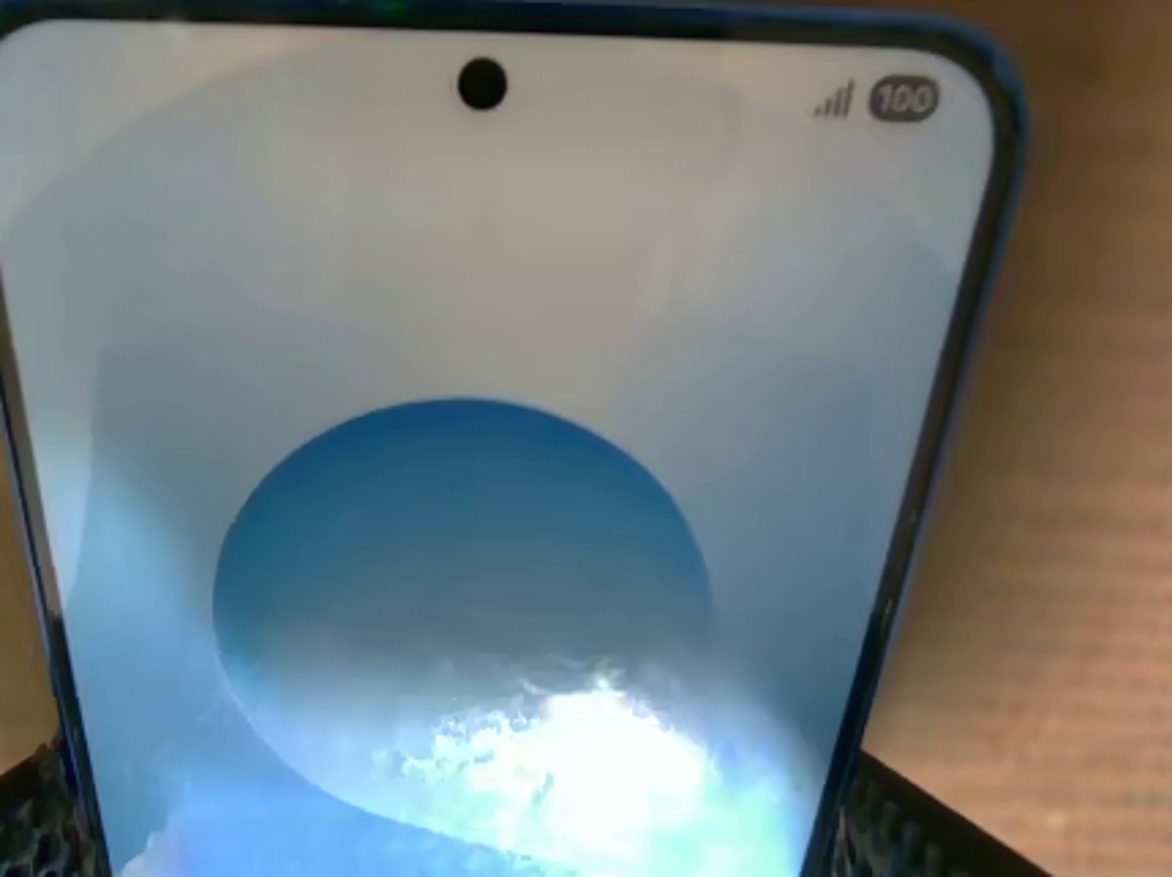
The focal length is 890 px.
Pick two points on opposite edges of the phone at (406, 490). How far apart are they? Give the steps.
Real size: about 7.6 cm
Endpoints: (17, 490), (928, 490)
Apparent size = 928 - 17 = 911 px
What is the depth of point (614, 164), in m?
0.06
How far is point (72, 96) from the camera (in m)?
0.06
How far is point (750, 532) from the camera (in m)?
0.07
